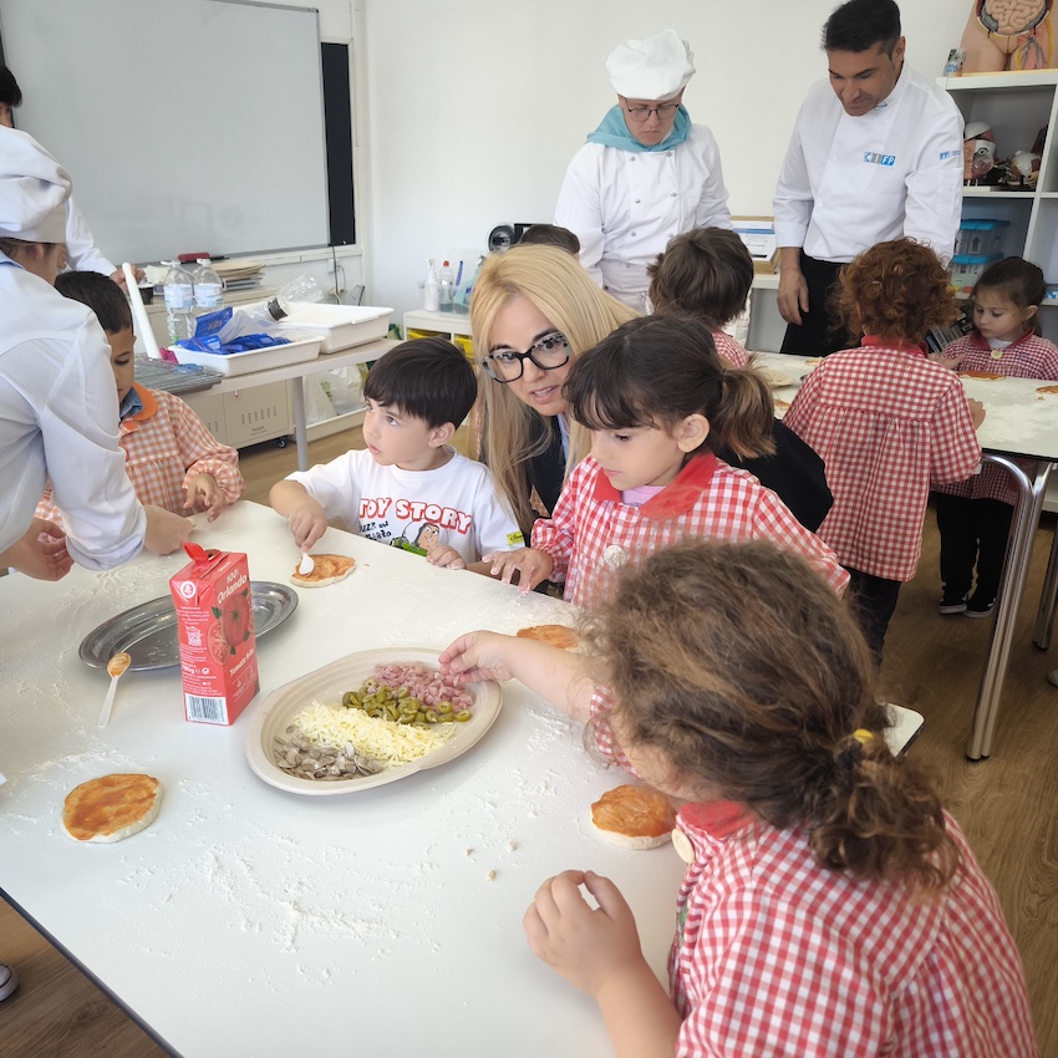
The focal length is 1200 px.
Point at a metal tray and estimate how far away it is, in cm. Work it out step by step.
Position in the image: (162, 627)
Opposite edges: (80, 651), (298, 600)
Size in the image = √((298 - 80)² + (651 - 600)²) = 224 px
Physical size ≈ 31.7 cm
Distance = focal length × physical size / size in the image = 1200 × 31.7 / 224 = 169.8 cm
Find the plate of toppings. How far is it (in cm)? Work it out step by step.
Position in the image: (367, 722)
Opposite edges: (247, 748), (500, 695)
Size in the image = √((500 - 247)² + (748 - 695)²) = 258 px
Physical size ≈ 31.0 cm
Distance = focal length × physical size / size in the image = 1200 × 31.0 / 258 = 144.2 cm
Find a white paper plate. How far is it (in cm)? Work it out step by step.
Position in the image: (331, 691)
Opposite edges: (249, 733), (500, 700)
Size in the image = √((500 - 249)² + (733 - 700)²) = 253 px
Physical size ≈ 30.6 cm
Distance = focal length × physical size / size in the image = 1200 × 30.6 / 253 = 145.1 cm
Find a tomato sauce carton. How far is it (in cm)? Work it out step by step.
Position in the image: (215, 635)
Opposite edges: (209, 550), (219, 722)
Size in the image = √((219 - 209)² + (722 - 550)²) = 172 px
Physical size ≈ 20.5 cm
Distance = focal length × physical size / size in the image = 1200 × 20.5 / 172 = 143.0 cm
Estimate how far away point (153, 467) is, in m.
2.364
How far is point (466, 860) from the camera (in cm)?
121.3
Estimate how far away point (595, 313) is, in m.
2.013
